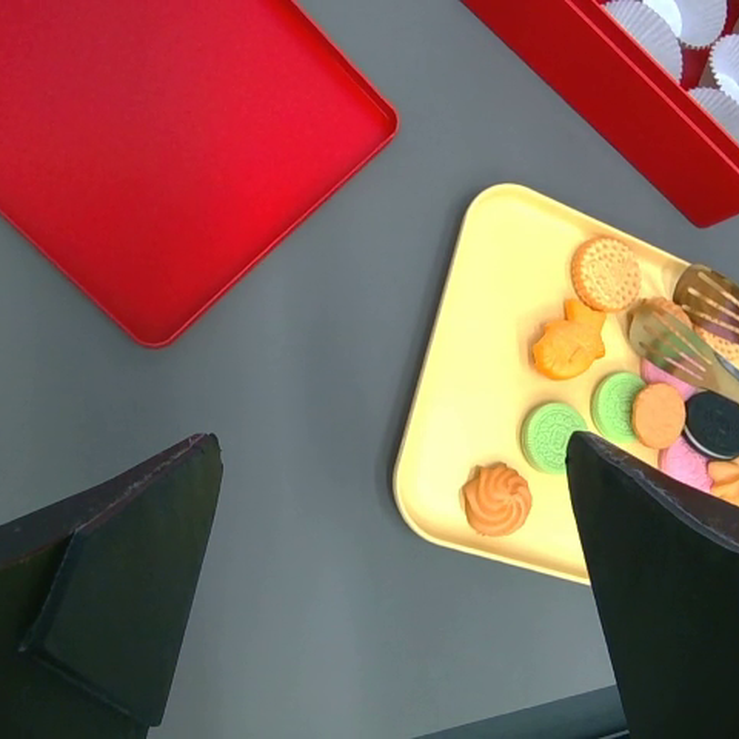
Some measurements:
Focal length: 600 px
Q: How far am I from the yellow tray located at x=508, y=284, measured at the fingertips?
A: 0.246 metres
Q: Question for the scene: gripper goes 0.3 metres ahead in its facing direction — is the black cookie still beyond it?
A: No
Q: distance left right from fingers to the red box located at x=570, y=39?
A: 0.106 metres to the right
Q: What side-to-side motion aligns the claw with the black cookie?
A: 0.209 metres to the right
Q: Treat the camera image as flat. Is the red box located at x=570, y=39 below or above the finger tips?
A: Above
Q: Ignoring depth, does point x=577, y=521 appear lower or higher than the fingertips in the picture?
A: Lower
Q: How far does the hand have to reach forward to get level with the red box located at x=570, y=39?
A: 0.302 metres
